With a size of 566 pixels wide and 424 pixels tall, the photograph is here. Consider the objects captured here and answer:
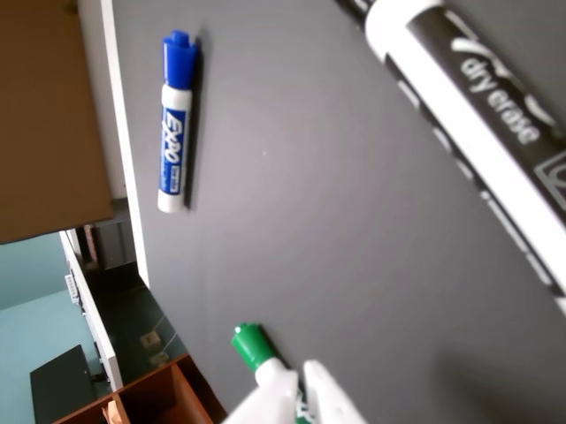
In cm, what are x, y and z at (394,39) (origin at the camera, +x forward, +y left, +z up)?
(7.2, -2.7, 4.1)

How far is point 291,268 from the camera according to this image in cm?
15.3

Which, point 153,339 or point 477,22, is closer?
point 477,22

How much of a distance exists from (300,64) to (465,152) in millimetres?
73

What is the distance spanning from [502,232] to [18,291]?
131.10 inches

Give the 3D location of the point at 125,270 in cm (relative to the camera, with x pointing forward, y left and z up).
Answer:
(240.9, 122.0, -42.6)

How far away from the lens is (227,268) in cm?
21.2

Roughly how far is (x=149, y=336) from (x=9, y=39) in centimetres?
218.4

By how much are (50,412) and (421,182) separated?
2316mm

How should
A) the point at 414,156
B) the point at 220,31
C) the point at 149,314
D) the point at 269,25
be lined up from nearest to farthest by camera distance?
the point at 414,156 < the point at 269,25 < the point at 220,31 < the point at 149,314

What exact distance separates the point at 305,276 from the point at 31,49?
57.1 centimetres

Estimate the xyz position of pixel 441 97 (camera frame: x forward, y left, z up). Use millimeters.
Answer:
(67, -35, 26)

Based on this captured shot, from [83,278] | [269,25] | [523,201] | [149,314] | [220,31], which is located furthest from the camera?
[149,314]

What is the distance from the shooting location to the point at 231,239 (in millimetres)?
196

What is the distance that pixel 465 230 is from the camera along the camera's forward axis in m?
0.084

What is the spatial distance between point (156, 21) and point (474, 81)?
0.211 metres

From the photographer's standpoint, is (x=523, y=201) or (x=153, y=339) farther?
(x=153, y=339)

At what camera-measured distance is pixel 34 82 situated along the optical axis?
0.471 metres

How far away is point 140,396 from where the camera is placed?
5.517 ft

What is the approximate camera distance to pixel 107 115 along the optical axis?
0.530m

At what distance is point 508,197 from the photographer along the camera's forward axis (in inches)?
2.45

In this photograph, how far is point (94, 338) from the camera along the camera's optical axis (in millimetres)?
2127

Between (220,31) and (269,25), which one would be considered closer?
(269,25)
